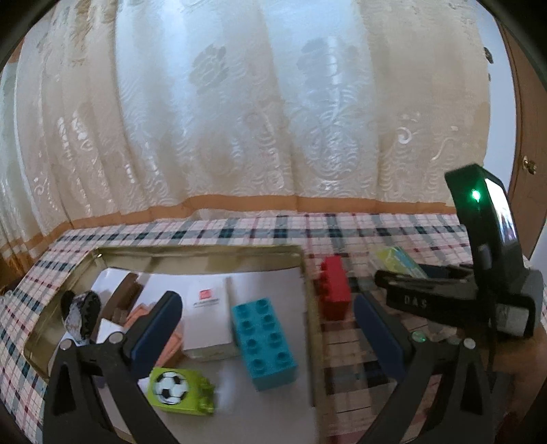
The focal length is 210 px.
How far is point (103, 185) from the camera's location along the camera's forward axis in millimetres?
337

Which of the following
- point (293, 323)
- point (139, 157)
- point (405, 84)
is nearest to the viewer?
point (293, 323)

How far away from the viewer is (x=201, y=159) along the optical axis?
1.093 ft

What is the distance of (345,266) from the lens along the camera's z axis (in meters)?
0.248

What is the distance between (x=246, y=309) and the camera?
14.8 centimetres

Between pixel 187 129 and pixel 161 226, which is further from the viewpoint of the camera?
pixel 161 226

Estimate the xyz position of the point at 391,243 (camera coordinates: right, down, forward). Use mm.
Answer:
(188, 15, 278)

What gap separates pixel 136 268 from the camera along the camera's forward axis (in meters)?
0.239

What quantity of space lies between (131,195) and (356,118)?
42.3 centimetres

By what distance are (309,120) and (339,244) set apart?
0.619ft

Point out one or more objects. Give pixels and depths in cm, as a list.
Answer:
- teal studded block (263, 342): 12.8 cm
- white booklet (209, 311): 16.6 cm
- football (179, 389): 10.0 cm
- shallow gold-coloured metal tin (205, 254): 22.3 cm

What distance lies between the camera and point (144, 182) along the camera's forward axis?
1.077ft

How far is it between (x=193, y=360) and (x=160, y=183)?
11.56 inches

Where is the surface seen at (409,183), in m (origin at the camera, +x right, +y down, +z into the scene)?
(0.263, -0.093, 0.316)

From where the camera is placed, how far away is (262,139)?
0.291m

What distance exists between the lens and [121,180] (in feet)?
1.076

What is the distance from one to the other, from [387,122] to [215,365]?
0.397 metres

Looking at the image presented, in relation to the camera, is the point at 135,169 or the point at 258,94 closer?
the point at 258,94
